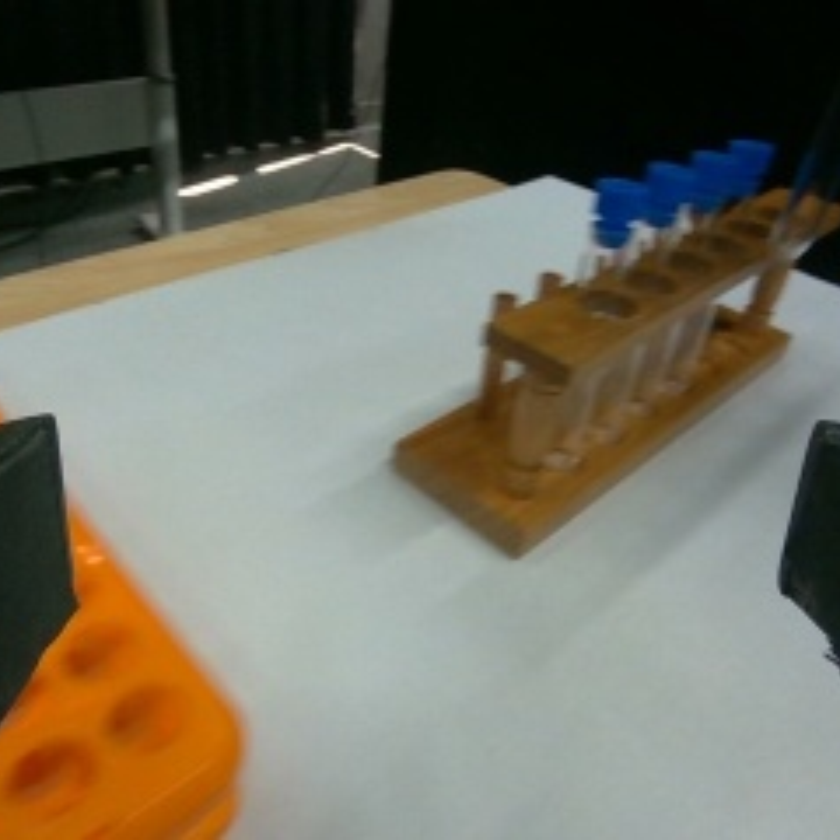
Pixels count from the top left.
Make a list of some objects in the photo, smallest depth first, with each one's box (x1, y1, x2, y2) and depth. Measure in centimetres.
test tube with blue cap: [546, 178, 648, 469], 24.8 cm
test tube with blue cap: [648, 161, 696, 248], 26.4 cm

